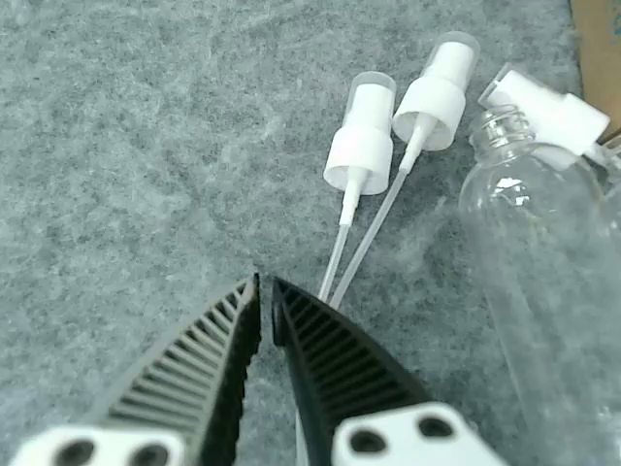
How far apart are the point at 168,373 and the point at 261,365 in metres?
0.054

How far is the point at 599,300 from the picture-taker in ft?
0.472

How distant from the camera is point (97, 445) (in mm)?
68

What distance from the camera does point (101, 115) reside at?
6.51 inches

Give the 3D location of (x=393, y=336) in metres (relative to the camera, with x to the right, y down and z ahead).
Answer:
(0.027, 0.032, 0.142)

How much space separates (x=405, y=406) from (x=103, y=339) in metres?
0.106

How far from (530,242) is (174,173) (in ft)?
0.415

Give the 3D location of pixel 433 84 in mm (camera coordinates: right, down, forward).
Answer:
(41, -51, 147)

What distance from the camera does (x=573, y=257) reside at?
148 mm

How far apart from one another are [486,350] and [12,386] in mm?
152

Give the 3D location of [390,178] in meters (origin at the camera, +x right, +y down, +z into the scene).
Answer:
(0.029, -0.021, 0.156)

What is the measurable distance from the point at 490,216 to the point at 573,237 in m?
0.028

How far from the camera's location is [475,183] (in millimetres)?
156

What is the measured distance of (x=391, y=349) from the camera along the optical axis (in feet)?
0.464

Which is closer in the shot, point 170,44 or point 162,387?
point 162,387

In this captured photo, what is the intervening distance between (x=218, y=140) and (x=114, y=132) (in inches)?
1.53

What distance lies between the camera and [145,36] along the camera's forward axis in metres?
0.175

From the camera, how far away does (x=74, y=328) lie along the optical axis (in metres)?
0.144

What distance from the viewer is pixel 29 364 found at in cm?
14.1

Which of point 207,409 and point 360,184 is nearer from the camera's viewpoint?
point 207,409
